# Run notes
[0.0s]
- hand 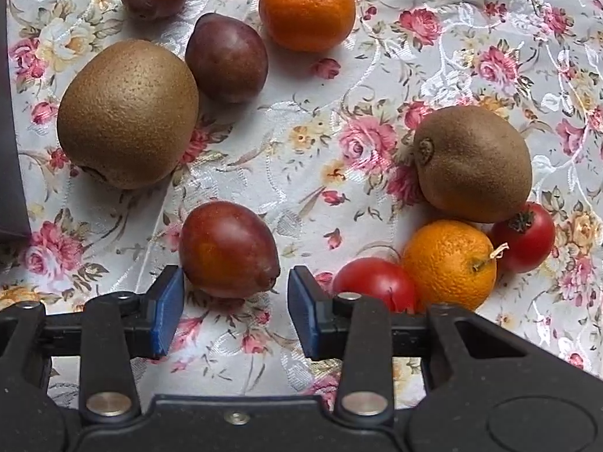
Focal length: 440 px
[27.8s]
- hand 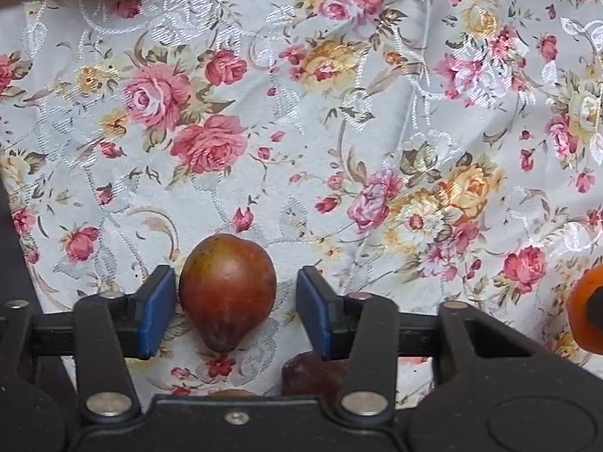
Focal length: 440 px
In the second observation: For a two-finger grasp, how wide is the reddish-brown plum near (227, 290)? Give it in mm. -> 37
